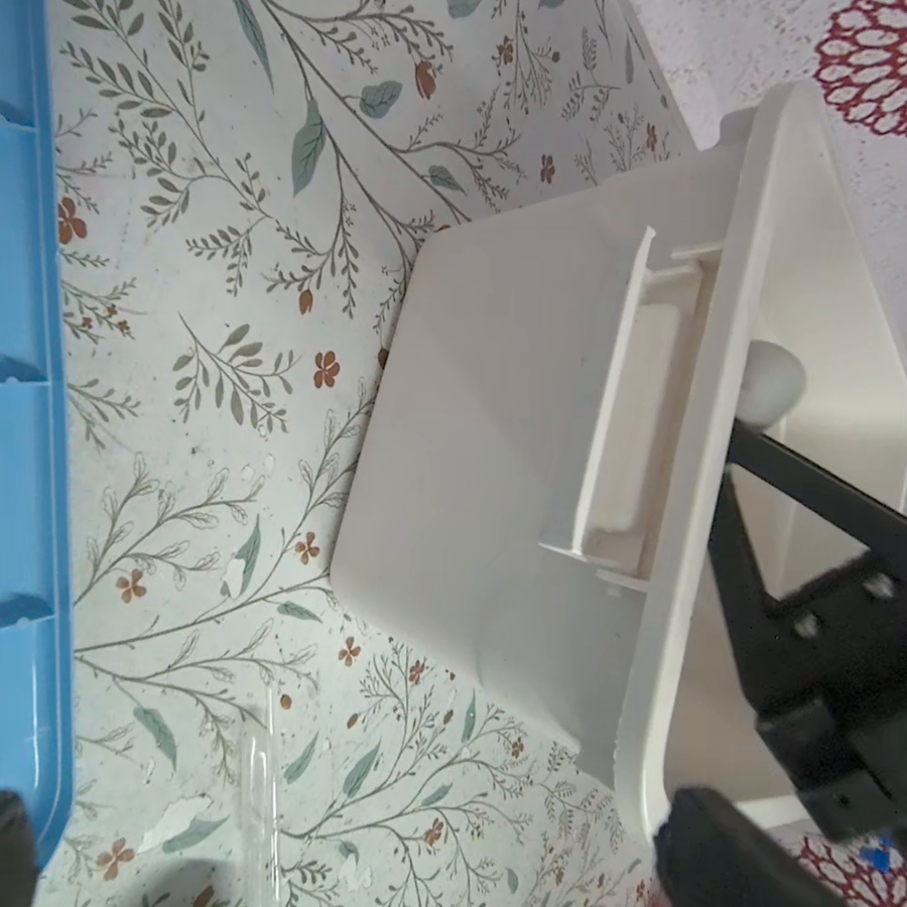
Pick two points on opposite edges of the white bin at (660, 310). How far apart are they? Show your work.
Actual size ≈ 20.4 cm
Opposite edges: (548, 728), (744, 110)
Size in the image = √((744 - 548)² + (728 - 110)²) = 648 px
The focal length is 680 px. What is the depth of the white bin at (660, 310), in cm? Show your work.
Depth = focal length × actual size / size in the image = 680 × 20.4 / 648 = 21.4 cm
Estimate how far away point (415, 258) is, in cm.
35.0
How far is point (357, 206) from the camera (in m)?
0.321
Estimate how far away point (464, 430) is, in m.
0.279
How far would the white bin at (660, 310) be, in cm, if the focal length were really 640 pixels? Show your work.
Depth = focal length × actual size / size in the image = 640 × 20.4 / 648 = 20.1 cm
